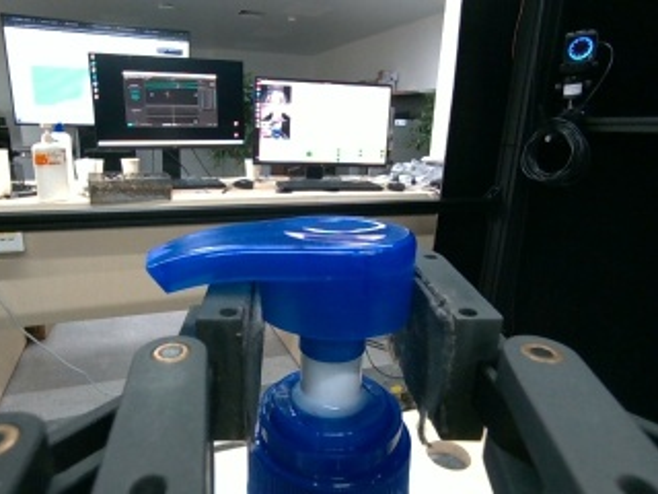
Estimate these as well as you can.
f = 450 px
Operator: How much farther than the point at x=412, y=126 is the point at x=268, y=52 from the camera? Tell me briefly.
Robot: Roughly 3.8 ft farther from the camera.
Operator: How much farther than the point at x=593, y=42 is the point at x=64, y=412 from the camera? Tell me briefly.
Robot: Roughly 1.0 ft farther from the camera.
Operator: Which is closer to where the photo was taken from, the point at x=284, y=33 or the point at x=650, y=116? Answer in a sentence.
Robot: That's the point at x=650, y=116.
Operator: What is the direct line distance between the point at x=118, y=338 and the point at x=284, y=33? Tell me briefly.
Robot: Around 16.2 ft, point to point.
